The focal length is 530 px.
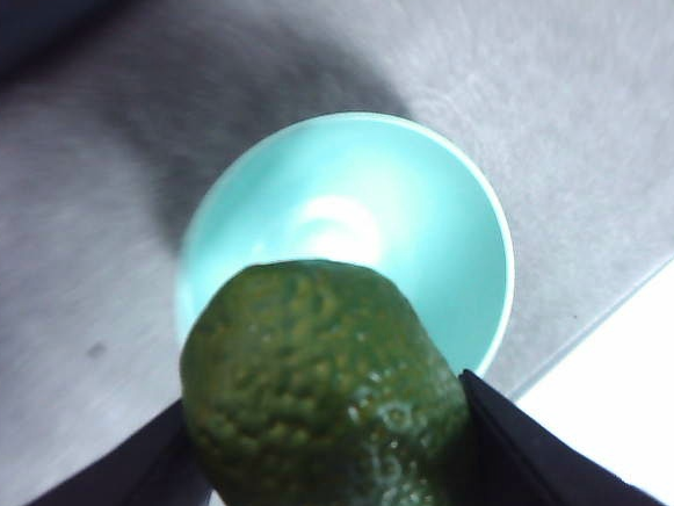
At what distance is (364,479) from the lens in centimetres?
7.6

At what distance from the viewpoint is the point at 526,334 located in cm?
27.0

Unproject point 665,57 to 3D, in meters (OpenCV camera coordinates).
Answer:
(0.164, -0.098, 0.263)

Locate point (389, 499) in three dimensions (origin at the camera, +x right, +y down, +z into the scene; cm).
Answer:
(0.8, 3.6, 7.7)

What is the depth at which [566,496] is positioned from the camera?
0.072m

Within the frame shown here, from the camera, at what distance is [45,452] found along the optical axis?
0.734 ft

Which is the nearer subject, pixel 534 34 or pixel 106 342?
pixel 106 342

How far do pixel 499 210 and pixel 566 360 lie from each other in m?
0.131

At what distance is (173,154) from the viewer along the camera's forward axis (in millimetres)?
217

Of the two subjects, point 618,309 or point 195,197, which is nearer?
point 195,197

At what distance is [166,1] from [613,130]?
0.702 ft

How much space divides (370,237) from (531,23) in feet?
0.407

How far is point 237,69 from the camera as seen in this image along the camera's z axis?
0.218m

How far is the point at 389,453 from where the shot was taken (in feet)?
0.253

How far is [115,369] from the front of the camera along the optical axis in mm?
225

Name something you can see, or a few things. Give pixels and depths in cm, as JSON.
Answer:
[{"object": "bowl", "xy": [428, 225], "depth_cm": 21.9}, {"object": "avocado", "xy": [325, 400], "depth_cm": 7.6}]

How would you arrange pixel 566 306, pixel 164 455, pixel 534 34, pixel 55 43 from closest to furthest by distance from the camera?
1. pixel 164 455
2. pixel 55 43
3. pixel 534 34
4. pixel 566 306

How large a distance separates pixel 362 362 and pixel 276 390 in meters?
0.014
